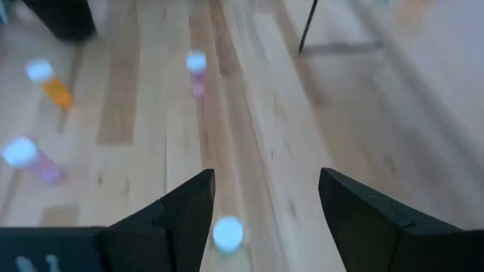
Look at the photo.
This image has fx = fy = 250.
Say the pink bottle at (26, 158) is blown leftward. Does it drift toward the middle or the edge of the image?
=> the edge
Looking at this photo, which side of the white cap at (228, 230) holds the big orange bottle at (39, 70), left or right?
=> left
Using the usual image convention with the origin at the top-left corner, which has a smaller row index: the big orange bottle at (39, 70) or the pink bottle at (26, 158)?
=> the big orange bottle
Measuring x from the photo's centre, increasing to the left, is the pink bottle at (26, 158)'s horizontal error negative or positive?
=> positive
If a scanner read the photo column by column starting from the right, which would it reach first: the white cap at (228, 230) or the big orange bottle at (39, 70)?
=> the white cap
